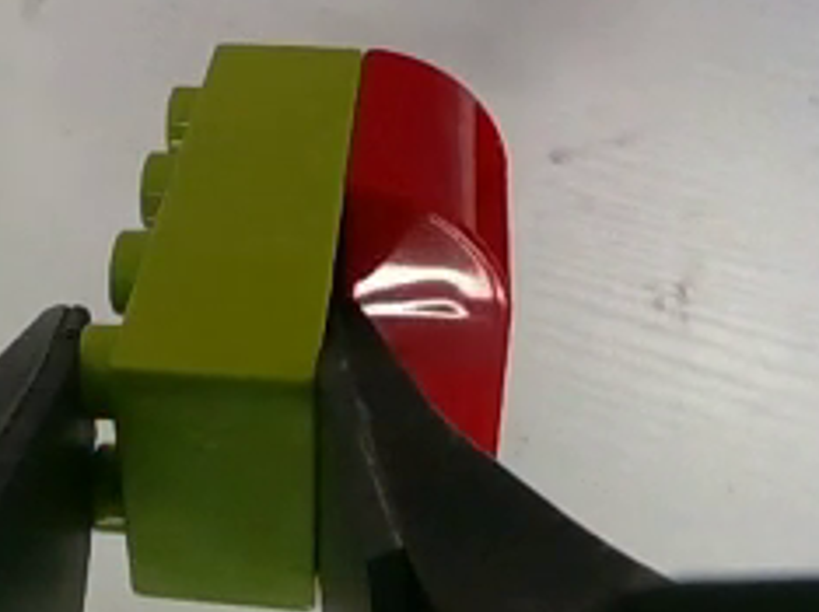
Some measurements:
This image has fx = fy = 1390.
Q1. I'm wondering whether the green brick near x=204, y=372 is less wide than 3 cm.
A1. yes

